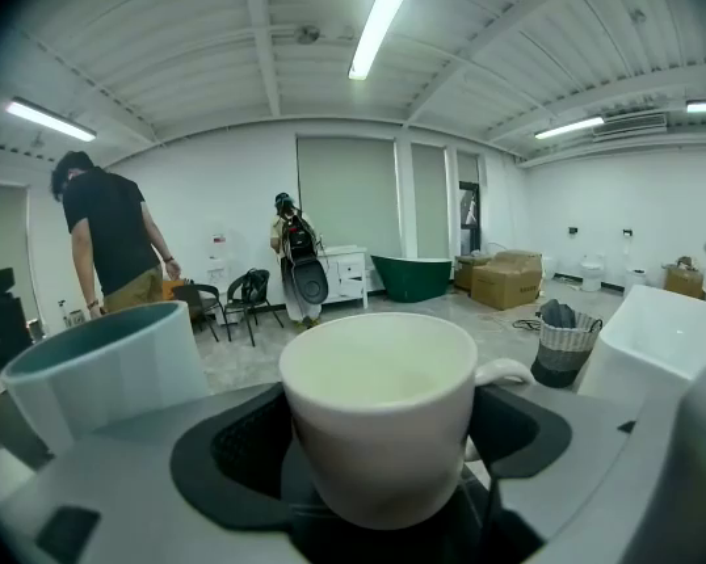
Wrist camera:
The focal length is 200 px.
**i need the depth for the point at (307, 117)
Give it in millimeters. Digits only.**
2266

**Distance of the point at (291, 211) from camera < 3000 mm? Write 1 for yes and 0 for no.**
1

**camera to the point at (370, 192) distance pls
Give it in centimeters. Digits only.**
288.0

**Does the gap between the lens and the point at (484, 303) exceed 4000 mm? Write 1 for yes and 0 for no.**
0

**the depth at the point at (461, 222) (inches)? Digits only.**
134.6

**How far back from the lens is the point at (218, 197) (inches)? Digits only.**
92.8

